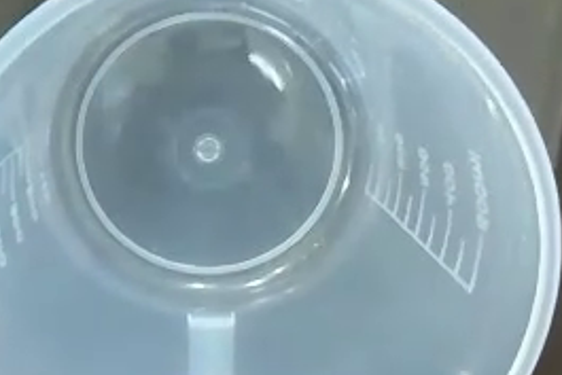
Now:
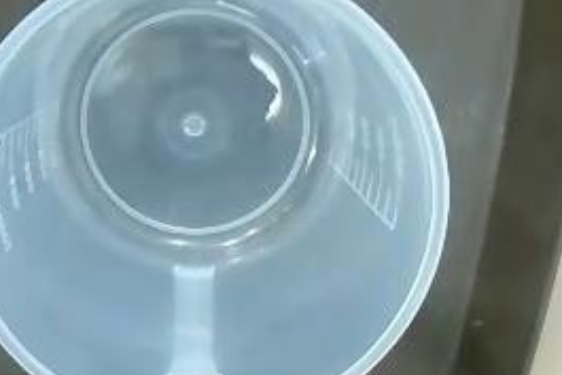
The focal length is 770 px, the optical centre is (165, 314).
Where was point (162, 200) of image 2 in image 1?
[171, 235]
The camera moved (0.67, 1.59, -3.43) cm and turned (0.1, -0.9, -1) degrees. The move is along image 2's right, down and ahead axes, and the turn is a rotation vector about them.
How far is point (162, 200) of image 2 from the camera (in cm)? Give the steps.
Match in image 1: (171, 235)
Lens distortion: small
With the camera's turn undone = (171, 235) rotated by (-0.1, 0.9, 1) degrees = (184, 237)
Shift in y = 237 − 200 = 37 px
Pixels from centre = 237 − 314 = -77 px
Depth = (focal length × move down − pixels from centre × move ahead) / shift = (770 × 1.59 − (-77) × (-3.43)) / 37 = (1224.3 − 264.11) / 37 = 960.19 / 37 = 26.0 cm
